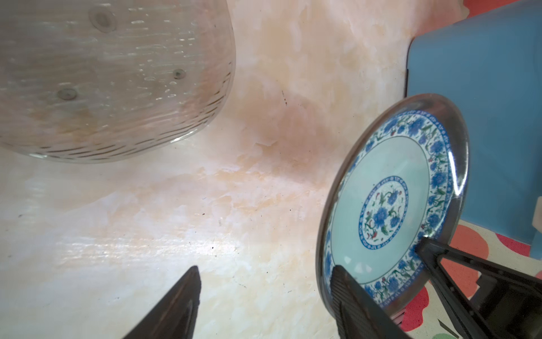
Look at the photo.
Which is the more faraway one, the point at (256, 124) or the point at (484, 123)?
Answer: point at (484, 123)
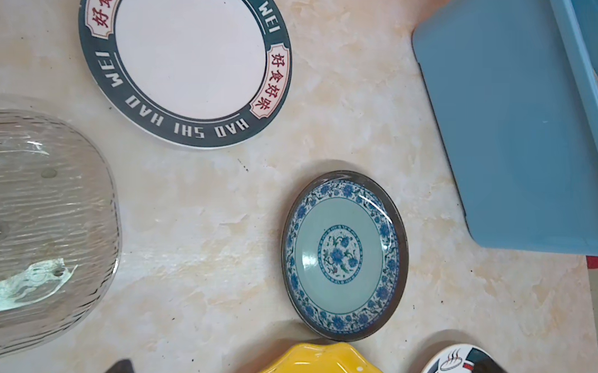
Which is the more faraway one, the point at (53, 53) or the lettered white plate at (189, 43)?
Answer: lettered white plate at (189, 43)
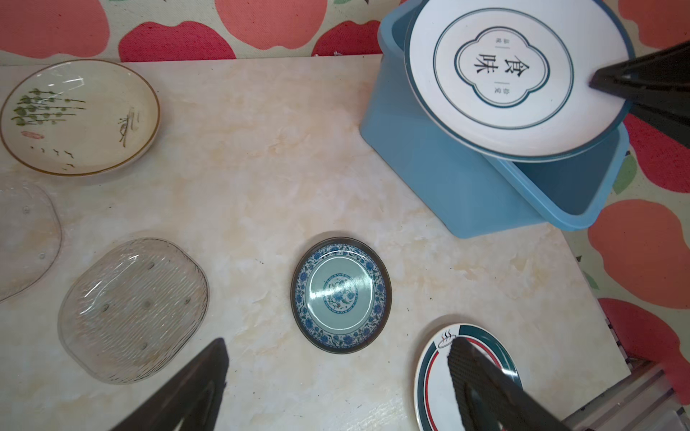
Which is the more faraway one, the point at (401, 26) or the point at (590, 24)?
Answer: point at (401, 26)
